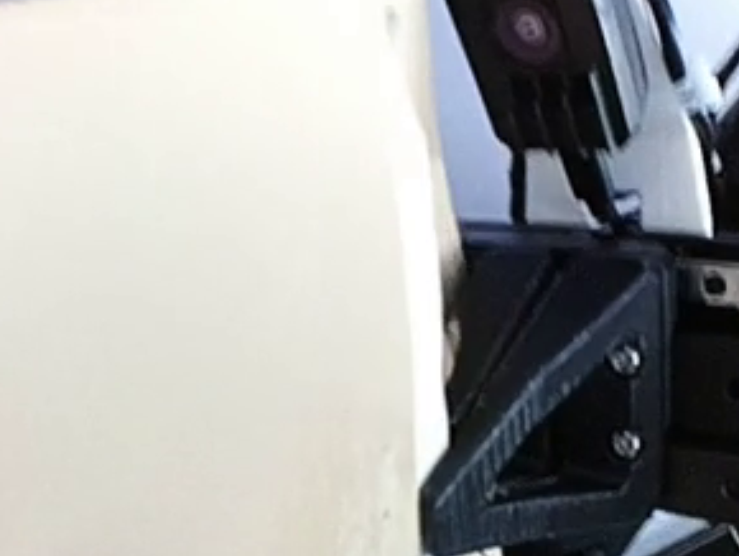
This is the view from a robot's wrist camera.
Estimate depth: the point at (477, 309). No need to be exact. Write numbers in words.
Nineteen centimetres.
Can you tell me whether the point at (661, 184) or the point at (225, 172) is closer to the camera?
The point at (225, 172).
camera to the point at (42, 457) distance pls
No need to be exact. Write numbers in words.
Eight centimetres.
